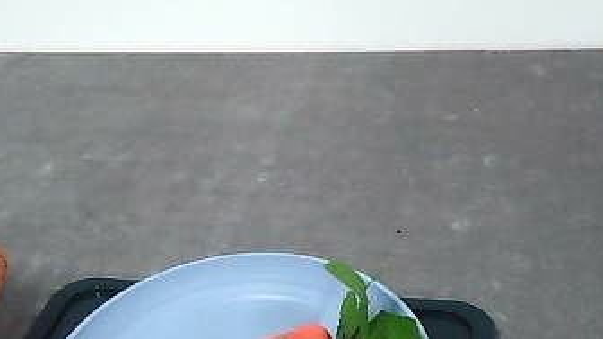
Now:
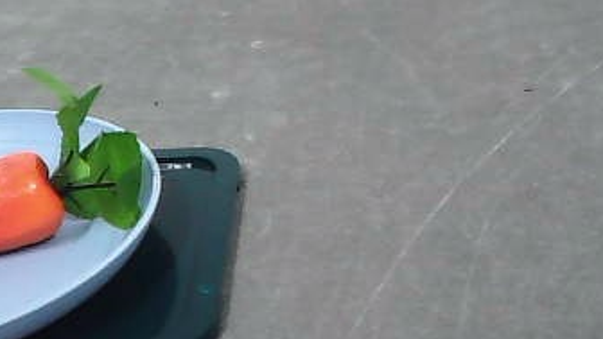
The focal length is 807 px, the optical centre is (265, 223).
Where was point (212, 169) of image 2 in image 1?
[468, 330]
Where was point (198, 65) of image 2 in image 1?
[434, 185]
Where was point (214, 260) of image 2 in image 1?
out of view
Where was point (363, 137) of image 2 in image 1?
out of view
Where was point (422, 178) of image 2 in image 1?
out of view
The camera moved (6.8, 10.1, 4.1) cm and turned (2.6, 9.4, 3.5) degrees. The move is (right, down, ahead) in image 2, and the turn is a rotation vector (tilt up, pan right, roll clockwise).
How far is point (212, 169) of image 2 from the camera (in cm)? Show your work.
Match in image 1: (468, 330)
Lens distortion: small
Without the rotation = (468, 330) rotated by (-2.6, -9.4, -3.5) degrees = (340, 356)
Shift in y = 356 - 169 = 187 px
Pixels from centre = 356 - 223 = 133 px
Depth = (focal length * move down - pixels from centre * move ahead) / shift = (807 * 10.1 - 133 * 4.1) / 187 = (8150.7 - 545.3) / 187 = 7605.4 / 187 = 40.7 cm
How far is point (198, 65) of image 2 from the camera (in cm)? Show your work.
Match in image 1: (434, 185)
Lens distortion: small
Without the rotation = (434, 185) rotated by (-2.6, -9.4, -3.5) degrees = (298, 216)
Shift in y = 216 - 65 = 151 px
Pixels from centre = 216 - 223 = -7 px
Depth = (focal length * move down - pixels from centre * move ahead) / shift = (807 * 10.1 - (-7) * 4.1) / 151 = (8150.7 - (-28.7)) / 151 = 8179.4 / 151 = 54.2 cm
